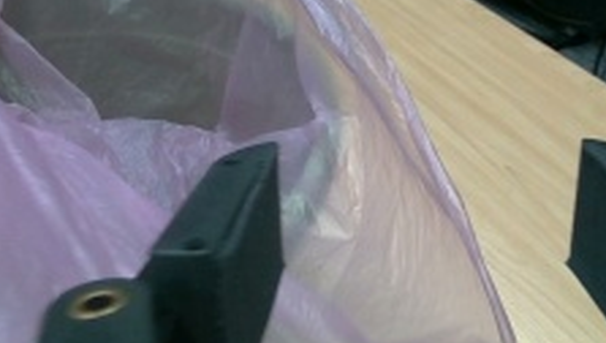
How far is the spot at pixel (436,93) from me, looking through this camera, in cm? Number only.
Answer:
55.4
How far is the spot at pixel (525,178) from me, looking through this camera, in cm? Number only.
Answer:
47.2
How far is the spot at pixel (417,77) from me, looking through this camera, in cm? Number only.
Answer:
57.3
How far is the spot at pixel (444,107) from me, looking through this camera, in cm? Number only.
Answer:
54.0
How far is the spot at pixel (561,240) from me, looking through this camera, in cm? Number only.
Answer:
42.3
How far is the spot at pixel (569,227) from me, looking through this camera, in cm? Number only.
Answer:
43.3
